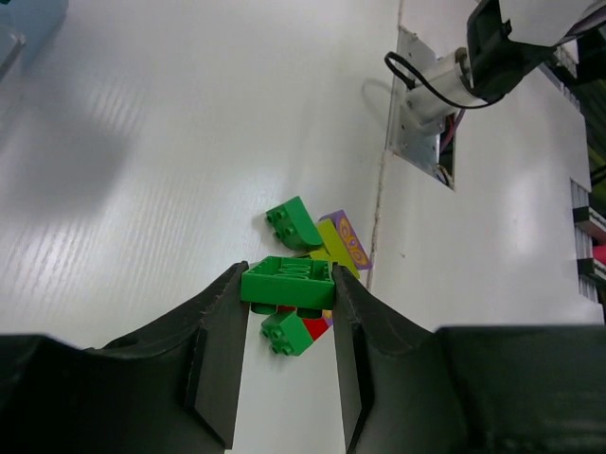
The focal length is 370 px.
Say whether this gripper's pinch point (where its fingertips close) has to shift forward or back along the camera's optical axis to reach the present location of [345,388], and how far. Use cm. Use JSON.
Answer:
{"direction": "back", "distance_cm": 5.1}

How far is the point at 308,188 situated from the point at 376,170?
10.5 cm

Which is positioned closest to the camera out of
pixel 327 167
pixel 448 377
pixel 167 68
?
pixel 448 377

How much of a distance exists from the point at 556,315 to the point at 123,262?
0.655 metres

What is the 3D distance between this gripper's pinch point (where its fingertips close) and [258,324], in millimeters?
179

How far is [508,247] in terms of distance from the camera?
22.13 inches

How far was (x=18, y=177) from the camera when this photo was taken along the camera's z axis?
0.238 metres

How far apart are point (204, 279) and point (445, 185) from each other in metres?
0.350

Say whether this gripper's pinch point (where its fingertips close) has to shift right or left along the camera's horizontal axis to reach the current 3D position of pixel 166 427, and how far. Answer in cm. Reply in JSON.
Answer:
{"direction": "left", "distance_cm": 1.8}

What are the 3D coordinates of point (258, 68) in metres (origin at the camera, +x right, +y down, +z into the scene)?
(-0.047, -0.157, 0.364)

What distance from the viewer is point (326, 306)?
12.4 centimetres

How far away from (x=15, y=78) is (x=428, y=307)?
1.411 feet

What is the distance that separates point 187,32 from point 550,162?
70.1 cm

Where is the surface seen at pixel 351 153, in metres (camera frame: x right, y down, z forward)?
(0.050, -0.082, 0.414)

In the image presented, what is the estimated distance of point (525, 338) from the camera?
0.109 feet

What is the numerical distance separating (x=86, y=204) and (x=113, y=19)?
0.505 feet

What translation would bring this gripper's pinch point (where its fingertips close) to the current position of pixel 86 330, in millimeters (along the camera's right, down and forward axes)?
(-139, 50, 94)

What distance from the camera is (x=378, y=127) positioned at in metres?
0.448

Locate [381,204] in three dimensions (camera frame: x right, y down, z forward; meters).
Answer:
(0.084, -0.026, 0.421)

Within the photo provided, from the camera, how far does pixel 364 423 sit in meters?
0.069

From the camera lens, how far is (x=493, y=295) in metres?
0.513

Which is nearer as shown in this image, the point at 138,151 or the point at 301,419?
the point at 138,151

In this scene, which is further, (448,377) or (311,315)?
(311,315)

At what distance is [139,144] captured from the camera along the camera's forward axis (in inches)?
11.24

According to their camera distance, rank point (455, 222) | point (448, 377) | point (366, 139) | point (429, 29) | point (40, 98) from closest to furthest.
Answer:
1. point (448, 377)
2. point (40, 98)
3. point (366, 139)
4. point (455, 222)
5. point (429, 29)

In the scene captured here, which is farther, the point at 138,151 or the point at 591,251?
the point at 591,251

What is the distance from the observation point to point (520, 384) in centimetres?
3.1
